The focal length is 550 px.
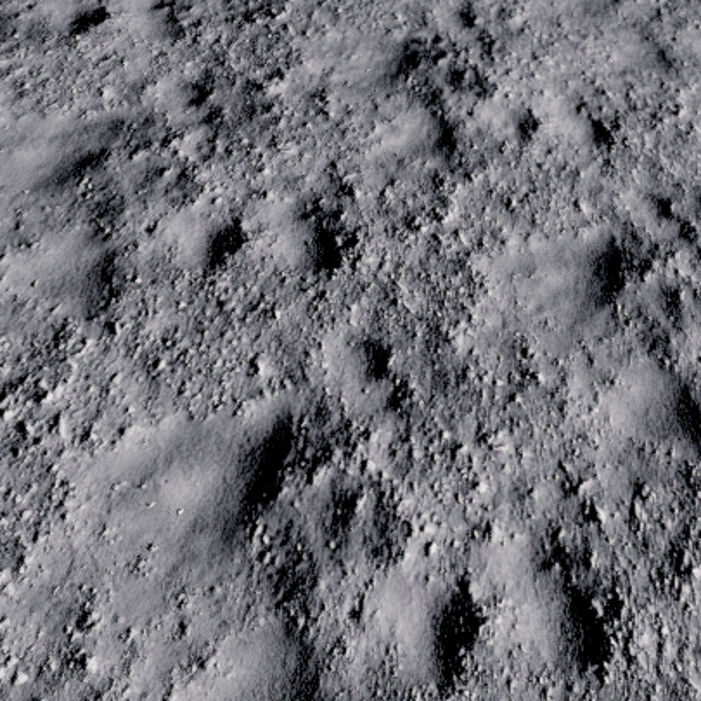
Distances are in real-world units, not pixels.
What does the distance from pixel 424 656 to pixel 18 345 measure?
4265mm

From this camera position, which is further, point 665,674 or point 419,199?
point 419,199

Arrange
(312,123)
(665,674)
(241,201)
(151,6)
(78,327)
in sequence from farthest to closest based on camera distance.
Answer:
(151,6), (312,123), (241,201), (78,327), (665,674)

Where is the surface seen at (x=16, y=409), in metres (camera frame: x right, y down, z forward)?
(-2.69, 0.45, 5.07)

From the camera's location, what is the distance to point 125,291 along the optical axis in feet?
18.3

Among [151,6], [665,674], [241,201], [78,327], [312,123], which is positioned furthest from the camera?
[151,6]

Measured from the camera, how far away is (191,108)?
6.72 metres

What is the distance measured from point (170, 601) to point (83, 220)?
375cm

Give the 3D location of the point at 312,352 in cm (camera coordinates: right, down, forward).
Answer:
(-32, -1, 531)

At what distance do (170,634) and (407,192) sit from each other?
465 centimetres

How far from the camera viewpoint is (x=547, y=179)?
637cm

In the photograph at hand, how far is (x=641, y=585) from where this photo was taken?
14.4ft

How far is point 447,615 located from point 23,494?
11.1 ft

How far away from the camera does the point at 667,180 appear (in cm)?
642

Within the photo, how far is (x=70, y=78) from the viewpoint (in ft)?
22.6

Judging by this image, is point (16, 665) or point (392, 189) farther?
point (392, 189)

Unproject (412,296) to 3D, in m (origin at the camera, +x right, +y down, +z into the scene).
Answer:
(0.66, -0.57, 5.60)

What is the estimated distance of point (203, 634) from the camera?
14.2 ft

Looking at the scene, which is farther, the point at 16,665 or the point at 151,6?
the point at 151,6

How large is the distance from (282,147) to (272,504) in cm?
402

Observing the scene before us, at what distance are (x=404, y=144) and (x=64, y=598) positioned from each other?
5.45 m

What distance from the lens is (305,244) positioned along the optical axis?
5.86 metres

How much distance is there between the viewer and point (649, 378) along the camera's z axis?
5205 mm
